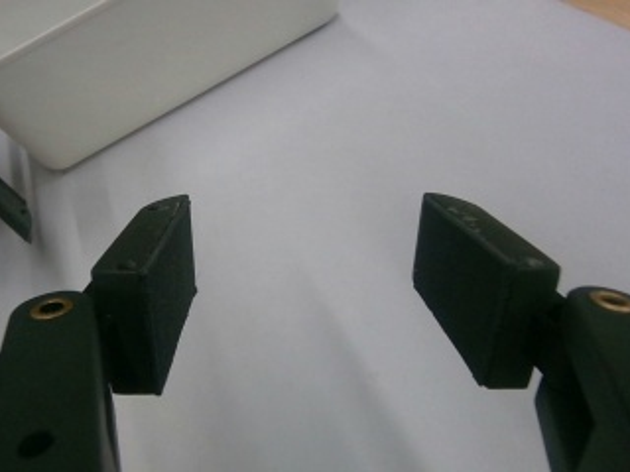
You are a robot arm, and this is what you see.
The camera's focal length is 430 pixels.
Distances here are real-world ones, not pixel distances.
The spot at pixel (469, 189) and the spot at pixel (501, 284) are 0.18 m apart.
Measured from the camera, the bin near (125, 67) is 0.28 m away.
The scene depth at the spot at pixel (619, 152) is 0.24 m.
